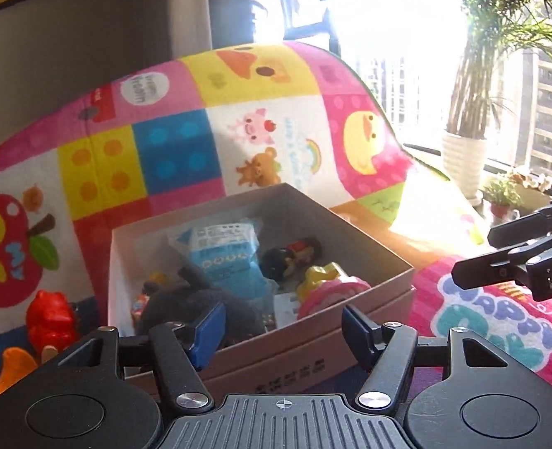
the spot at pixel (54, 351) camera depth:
0.177 m.
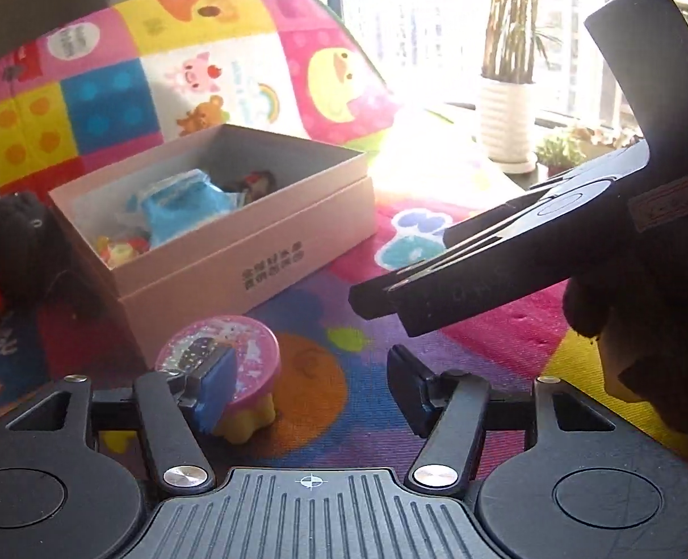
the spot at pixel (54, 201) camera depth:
0.271 m.
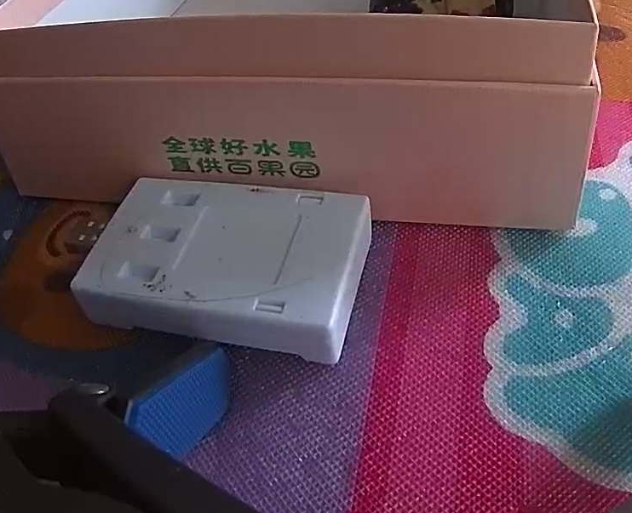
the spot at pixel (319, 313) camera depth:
0.150 m.
